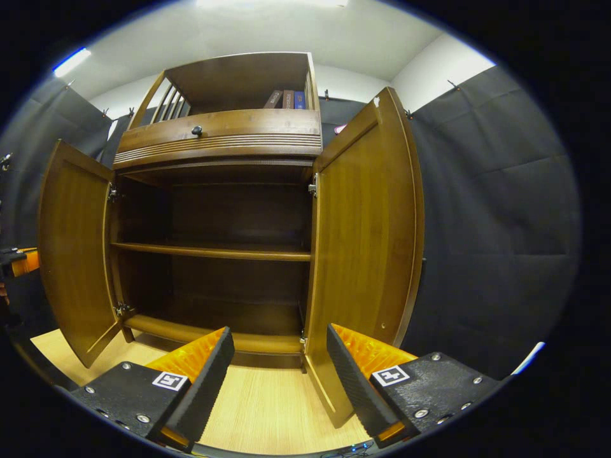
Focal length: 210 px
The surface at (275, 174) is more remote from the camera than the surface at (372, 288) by 35.7 cm.
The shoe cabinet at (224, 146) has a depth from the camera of 41.2 cm.
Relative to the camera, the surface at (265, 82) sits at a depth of 66.8 cm.
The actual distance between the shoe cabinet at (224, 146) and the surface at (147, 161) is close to 22.3 cm.
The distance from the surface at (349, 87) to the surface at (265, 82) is 79.6 cm.
